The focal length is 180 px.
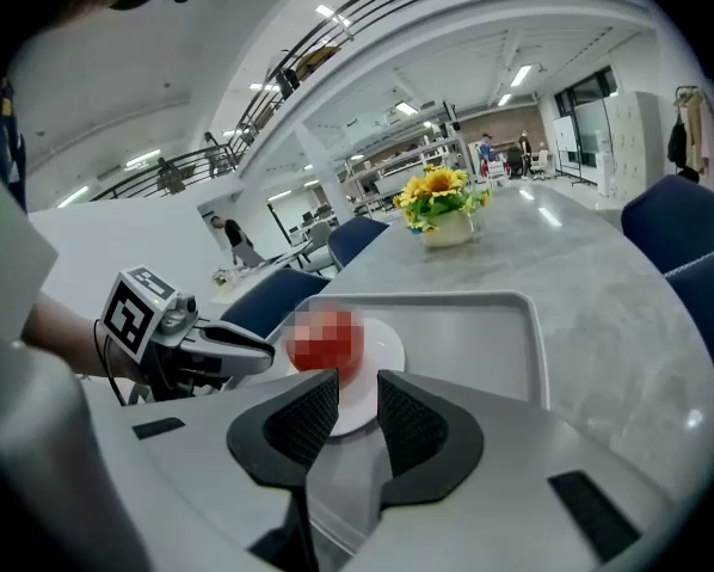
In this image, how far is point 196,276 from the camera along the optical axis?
1924 millimetres

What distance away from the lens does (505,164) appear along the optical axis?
122.91 inches

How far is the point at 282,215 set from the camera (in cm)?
495.1

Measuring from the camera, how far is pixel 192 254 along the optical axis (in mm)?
1913

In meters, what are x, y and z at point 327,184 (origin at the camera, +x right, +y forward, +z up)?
(-0.488, 2.747, 1.693)

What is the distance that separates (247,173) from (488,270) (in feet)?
16.05

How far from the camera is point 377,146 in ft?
7.85

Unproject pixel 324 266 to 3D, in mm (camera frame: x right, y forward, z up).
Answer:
(-315, 1704, 182)

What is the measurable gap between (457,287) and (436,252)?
0.15m

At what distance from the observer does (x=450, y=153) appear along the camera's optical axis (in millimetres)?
1925

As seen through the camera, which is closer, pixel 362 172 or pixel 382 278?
pixel 382 278

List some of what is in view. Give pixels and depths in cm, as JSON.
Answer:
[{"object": "red apple", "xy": [324, 339], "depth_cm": 15.4}]

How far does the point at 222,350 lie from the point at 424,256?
1.316ft

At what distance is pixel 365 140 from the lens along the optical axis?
2125 mm

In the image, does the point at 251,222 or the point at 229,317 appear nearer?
the point at 229,317

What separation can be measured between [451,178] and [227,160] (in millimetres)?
5376

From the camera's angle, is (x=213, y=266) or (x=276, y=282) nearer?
(x=276, y=282)

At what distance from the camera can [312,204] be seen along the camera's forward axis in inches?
213.54
